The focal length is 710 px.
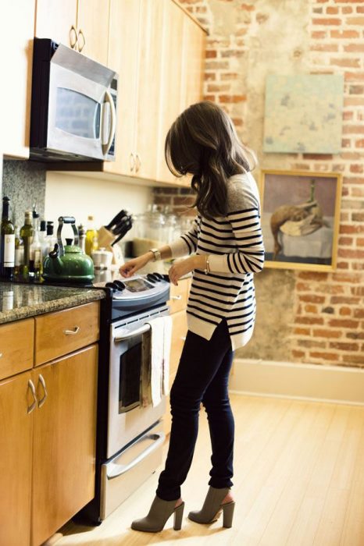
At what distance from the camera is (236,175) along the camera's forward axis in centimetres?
233

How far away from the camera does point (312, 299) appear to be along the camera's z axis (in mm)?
4652

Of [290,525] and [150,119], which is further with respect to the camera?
[150,119]

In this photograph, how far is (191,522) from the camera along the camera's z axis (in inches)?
106

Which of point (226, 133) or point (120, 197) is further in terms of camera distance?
point (120, 197)

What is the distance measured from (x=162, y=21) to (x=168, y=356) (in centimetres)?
189

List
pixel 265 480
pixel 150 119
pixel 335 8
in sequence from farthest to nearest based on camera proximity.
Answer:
pixel 335 8, pixel 150 119, pixel 265 480

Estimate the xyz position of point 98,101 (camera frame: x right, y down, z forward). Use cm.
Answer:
(-35, -73, 300)

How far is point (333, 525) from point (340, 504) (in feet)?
0.74

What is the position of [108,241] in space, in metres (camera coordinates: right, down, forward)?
(-0.37, -0.16, 3.59)

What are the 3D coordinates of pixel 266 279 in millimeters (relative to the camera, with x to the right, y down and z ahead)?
(559, 44, 4699)

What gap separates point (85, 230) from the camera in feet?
11.4

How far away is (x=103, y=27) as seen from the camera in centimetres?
307

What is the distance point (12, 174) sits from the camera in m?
3.10

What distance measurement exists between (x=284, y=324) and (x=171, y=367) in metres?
1.28

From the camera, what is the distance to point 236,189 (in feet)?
7.51

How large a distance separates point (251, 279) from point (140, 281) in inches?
28.0

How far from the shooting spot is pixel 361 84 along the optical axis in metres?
4.46

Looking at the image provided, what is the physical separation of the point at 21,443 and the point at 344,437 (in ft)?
7.62

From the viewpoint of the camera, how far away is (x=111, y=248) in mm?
3584

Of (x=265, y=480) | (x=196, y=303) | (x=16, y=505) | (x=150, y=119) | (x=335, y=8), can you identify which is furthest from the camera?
(x=335, y=8)

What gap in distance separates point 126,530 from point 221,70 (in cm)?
310

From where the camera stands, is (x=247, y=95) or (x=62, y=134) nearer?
(x=62, y=134)
